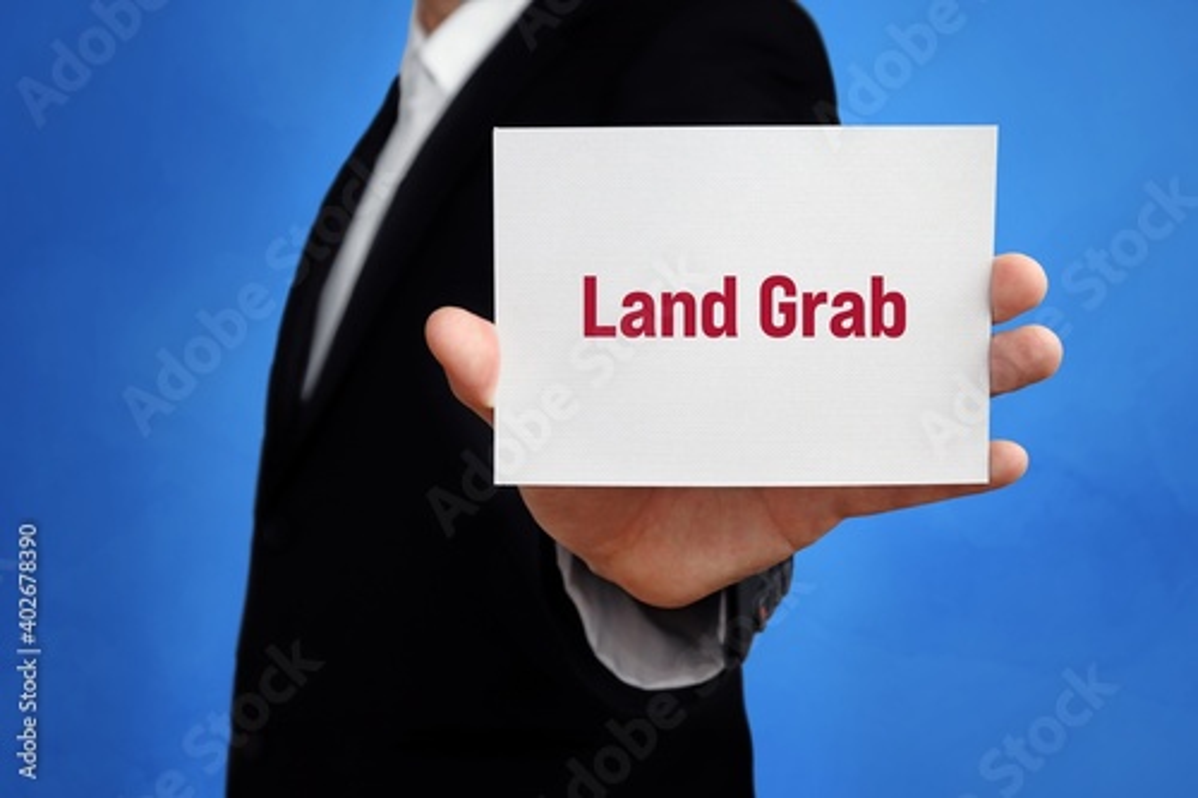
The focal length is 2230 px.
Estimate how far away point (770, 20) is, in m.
0.79
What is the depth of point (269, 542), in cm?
80.6
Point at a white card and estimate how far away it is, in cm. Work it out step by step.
Location: (743, 303)
Edges: (499, 307), (988, 303)
Apparent size = sqrt((988 - 499)^2 + (307 - 303)^2) = 489 px
Actual size: about 14.7 cm
Depth = focal length * actual size / apparent size = 2230 * 14.7 / 489 = 67.0 cm
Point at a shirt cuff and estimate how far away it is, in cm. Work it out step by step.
Location: (648, 631)
Edges: (566, 593), (724, 667)
Apparent size = sqrt((724 - 566)^2 + (667 - 593)^2) = 174 px
Actual size: about 5.8 cm
Depth = focal length * actual size / apparent size = 2230 * 5.8 / 174 = 74.3 cm
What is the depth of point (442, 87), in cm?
81.6
